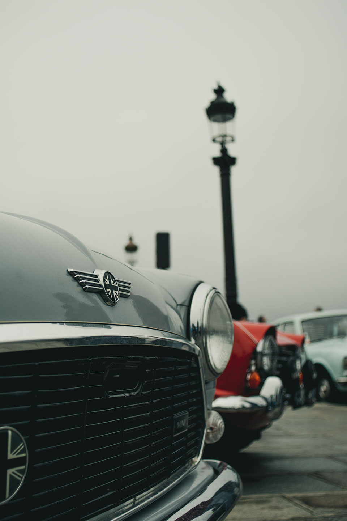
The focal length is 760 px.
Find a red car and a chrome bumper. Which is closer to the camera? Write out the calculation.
Red car: at (260, 383), depth ≈ 383.0 cm
Chrome bumper: at (255, 402), depth ≈ 341.2 cm
Depths: 341.2 < 383.0
Answer: chrome bumper
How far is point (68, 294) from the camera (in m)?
2.14
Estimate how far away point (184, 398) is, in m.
2.51
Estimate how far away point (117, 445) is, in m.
2.19
